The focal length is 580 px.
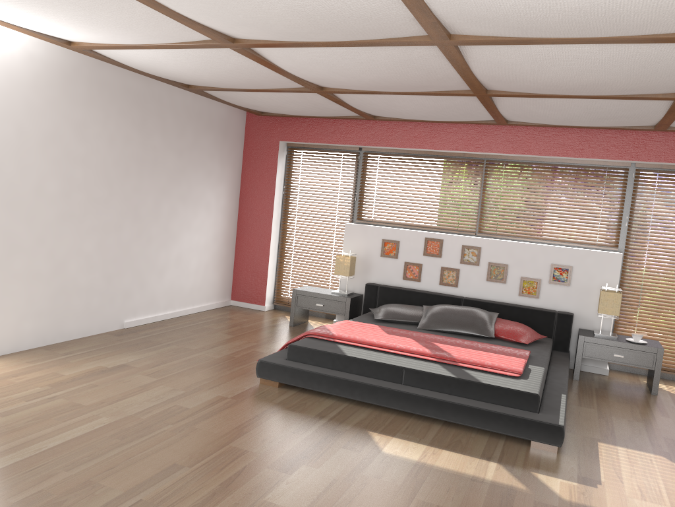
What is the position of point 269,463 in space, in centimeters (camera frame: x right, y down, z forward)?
(-36, 112, 312)

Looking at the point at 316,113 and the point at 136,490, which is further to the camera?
the point at 316,113

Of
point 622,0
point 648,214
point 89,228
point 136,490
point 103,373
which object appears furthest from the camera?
point 648,214

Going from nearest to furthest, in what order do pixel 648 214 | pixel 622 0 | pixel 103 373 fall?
pixel 622 0 < pixel 103 373 < pixel 648 214

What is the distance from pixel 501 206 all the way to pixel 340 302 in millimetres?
2028

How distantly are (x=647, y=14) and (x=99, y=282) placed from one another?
4704 millimetres

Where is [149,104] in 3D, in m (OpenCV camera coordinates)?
(-1.82, -1.45, 5.68)

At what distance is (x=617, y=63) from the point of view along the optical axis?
3269 mm

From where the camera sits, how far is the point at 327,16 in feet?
9.57

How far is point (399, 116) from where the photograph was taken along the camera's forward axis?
19.3 feet

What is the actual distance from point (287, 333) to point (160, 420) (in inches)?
106

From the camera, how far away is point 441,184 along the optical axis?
6551 millimetres

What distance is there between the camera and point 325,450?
336cm

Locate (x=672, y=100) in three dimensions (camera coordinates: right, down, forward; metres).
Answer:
(2.37, -1.08, 4.13)

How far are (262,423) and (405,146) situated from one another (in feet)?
12.6

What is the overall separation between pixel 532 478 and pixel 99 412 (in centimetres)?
258

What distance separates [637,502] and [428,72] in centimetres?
285

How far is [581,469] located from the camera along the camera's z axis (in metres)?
3.45

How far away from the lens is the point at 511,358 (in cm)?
451

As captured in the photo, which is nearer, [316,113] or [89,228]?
[89,228]

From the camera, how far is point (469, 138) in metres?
6.25

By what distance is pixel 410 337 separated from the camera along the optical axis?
500cm

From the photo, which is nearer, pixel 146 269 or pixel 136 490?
pixel 136 490
